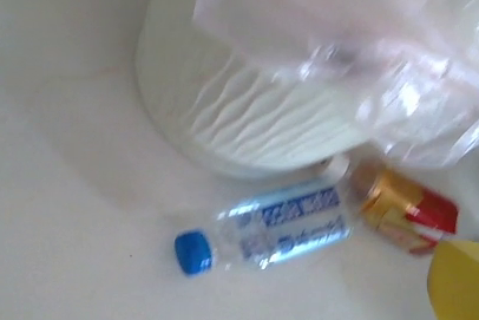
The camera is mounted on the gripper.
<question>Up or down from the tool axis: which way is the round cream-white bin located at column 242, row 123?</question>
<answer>Move down.</answer>
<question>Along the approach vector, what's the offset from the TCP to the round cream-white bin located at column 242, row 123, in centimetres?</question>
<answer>Estimated 21 cm.</answer>
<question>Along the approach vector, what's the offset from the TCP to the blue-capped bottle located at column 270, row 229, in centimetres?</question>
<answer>Estimated 21 cm.</answer>
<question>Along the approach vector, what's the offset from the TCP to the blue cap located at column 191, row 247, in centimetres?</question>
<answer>Estimated 19 cm.</answer>
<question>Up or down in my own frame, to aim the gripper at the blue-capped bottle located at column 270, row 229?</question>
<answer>Move down.</answer>
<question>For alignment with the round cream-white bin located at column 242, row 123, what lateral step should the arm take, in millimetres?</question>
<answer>Approximately 30 mm right.</answer>
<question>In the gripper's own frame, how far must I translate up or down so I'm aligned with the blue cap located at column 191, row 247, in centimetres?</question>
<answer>Go 18 cm down.</answer>
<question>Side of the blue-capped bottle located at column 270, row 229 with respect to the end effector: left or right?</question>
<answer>The blue-capped bottle located at column 270, row 229? right.</answer>
